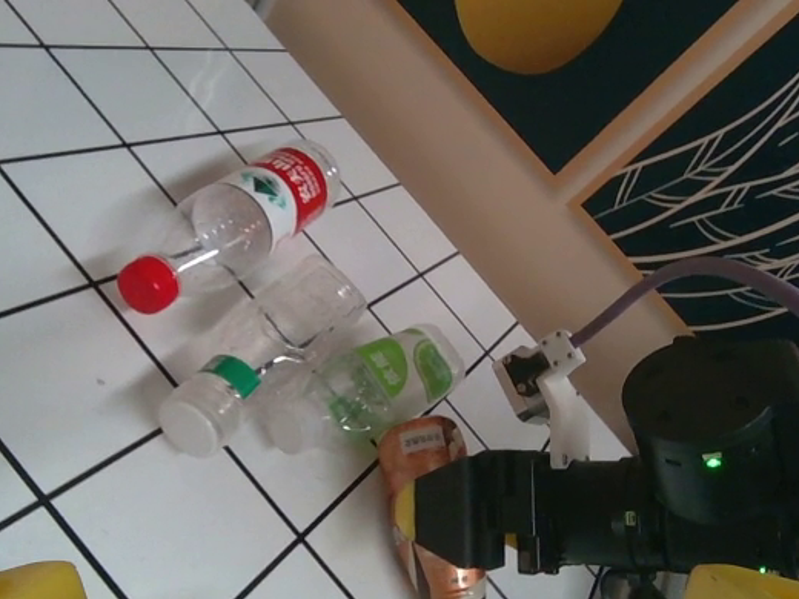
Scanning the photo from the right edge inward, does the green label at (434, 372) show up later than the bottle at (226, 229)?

No

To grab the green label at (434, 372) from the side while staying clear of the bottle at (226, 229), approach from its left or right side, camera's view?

Right

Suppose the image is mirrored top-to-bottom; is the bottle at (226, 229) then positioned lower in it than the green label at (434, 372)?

Yes

